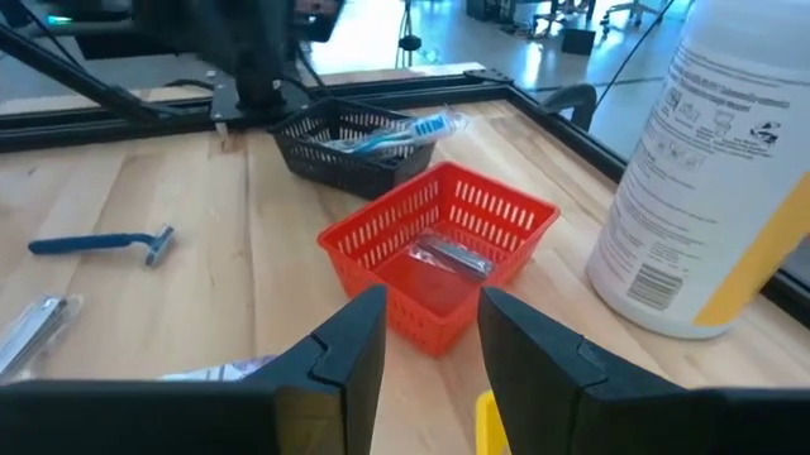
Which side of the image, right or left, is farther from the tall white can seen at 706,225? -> left
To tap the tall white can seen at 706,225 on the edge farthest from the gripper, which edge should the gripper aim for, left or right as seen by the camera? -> right
